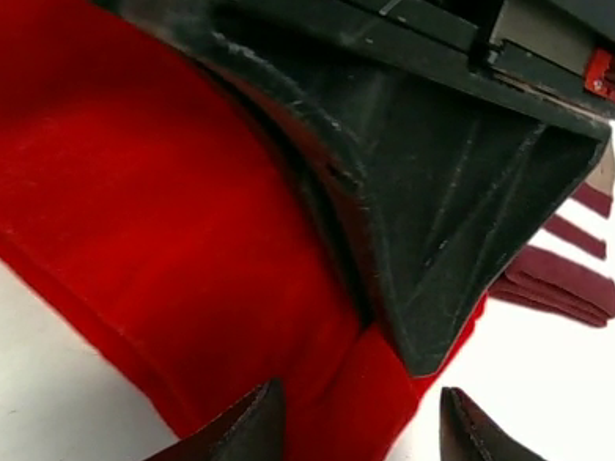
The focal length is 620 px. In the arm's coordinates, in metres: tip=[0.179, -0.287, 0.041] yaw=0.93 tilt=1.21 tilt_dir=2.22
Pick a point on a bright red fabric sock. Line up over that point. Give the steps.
Bright red fabric sock: pixel (92, 156)
Spot straight below the gripper: (316, 404)
Gap right in the image ≈ -0.062 m
Gap up in the image ≈ 0.055 m
Image right, in the arm's axes = (cos(yaw), sin(yaw)) = (cos(0.93), sin(0.93)) = (0.598, 0.802)
Image up, in the arm's axes = (-sin(yaw), cos(yaw)) = (-0.802, 0.598)
Move = gap right × image right + gap up × image up = -0.062 × (0.598, 0.802) + 0.055 × (-0.802, 0.598) = (-0.081, -0.017) m
New position = tip + move = (0.179, -0.287) + (-0.081, -0.017) = (0.098, -0.304) m
Length of the move = √((-0.081)² + (-0.017)²) = 0.083 m
Lined up to begin with (within 0.02 m)? 0.083 ≥ 0.02, so no
